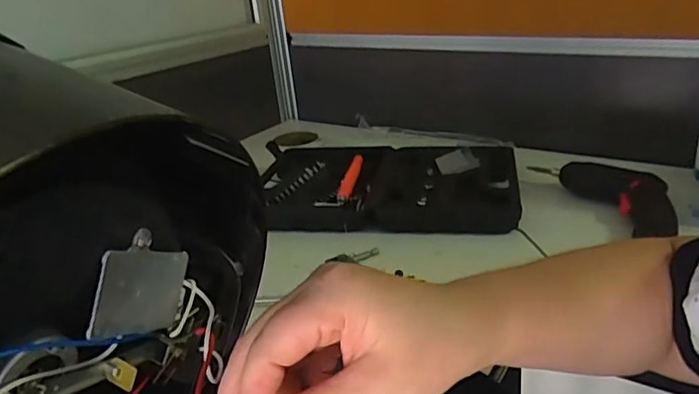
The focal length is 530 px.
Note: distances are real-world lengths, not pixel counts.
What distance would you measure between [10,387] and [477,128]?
67.2 centimetres

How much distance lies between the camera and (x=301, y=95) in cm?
101.9

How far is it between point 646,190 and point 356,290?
469 mm

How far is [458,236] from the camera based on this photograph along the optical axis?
58.1cm

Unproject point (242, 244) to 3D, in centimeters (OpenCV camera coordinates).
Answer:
(-7.4, 3.3, 37.9)

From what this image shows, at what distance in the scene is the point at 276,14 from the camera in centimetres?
101.8

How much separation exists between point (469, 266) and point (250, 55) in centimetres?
57.8

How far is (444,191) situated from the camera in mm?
658

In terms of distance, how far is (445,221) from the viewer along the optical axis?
59.3 cm

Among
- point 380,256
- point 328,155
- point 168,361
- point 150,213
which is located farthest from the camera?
point 328,155

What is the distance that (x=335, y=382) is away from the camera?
21.8 centimetres

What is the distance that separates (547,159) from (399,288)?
1.968ft

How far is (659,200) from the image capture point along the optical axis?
0.56m

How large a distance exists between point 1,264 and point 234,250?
174mm

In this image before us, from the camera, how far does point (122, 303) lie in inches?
10.65

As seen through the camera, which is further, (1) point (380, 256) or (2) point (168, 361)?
(1) point (380, 256)

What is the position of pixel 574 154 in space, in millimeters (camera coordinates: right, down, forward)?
(326, -62, 749)

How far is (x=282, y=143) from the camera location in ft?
3.06

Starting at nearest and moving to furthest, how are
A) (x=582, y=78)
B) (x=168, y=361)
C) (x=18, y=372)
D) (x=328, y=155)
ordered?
(x=18, y=372) → (x=168, y=361) → (x=582, y=78) → (x=328, y=155)

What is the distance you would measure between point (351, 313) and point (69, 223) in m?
0.13

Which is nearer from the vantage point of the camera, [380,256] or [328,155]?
[380,256]

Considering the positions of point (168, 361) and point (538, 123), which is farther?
point (538, 123)

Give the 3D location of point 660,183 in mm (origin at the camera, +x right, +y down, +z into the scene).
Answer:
(345, -15, 566)
